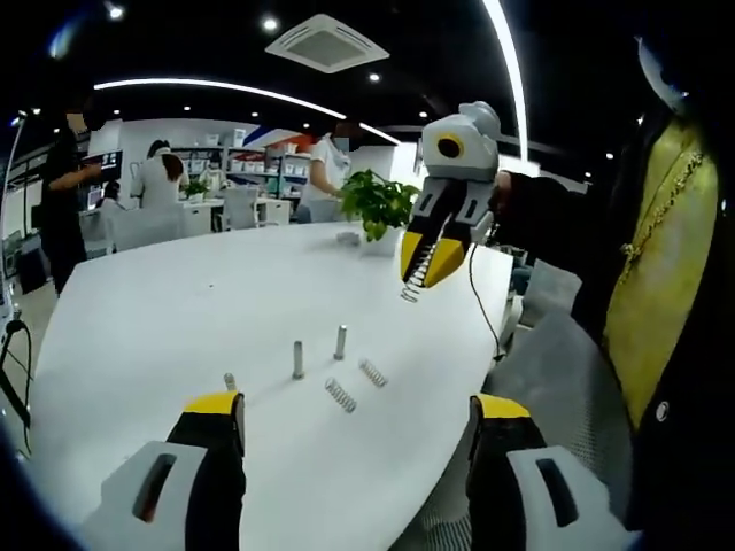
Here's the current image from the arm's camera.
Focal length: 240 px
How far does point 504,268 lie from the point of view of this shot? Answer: 116.6 cm
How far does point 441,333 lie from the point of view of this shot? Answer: 47.2 cm
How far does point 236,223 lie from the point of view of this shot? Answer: 243.5 cm
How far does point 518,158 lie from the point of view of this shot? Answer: 394.6 cm
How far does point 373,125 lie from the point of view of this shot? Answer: 478.8 cm
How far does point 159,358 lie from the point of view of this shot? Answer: 26.2 cm
